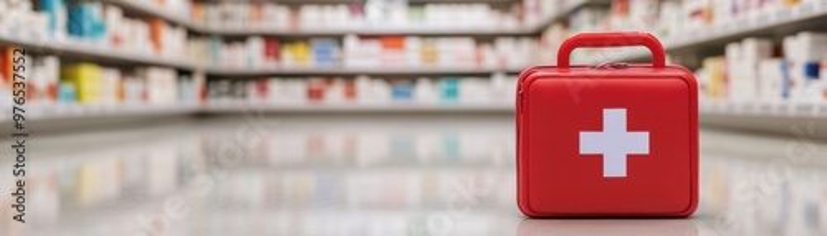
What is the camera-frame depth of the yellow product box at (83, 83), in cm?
529.7
